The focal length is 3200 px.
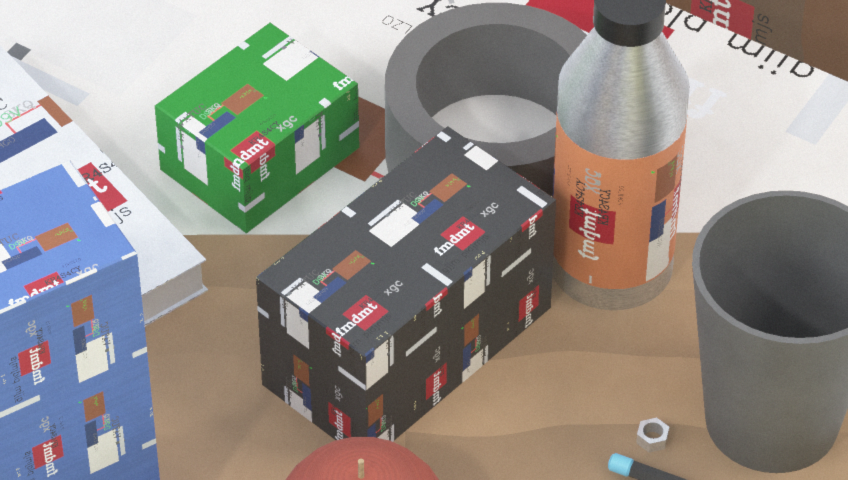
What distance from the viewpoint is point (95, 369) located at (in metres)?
1.25

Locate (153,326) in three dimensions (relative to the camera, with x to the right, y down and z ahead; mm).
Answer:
(-122, 39, 1443)

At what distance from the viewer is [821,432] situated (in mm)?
1370

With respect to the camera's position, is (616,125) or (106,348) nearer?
(106,348)

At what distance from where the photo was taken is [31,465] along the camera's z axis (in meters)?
1.27

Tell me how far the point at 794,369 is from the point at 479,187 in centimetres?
16.9

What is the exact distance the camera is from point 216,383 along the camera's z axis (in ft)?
4.67

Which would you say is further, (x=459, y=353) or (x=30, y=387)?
(x=459, y=353)

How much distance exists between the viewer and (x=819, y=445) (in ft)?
4.53

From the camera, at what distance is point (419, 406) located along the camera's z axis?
1.40 meters

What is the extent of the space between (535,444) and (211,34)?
0.970 feet

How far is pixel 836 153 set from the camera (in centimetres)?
151.7

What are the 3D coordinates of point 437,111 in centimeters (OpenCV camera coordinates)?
(0.6, -6.1, 153.0)

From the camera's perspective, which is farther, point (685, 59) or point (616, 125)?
point (685, 59)

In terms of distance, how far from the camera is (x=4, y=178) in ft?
4.83

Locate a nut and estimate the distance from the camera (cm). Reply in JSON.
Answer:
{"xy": [656, 428], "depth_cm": 140.2}

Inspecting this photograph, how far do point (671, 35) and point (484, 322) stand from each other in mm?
232

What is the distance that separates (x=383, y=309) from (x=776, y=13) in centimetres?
51.9
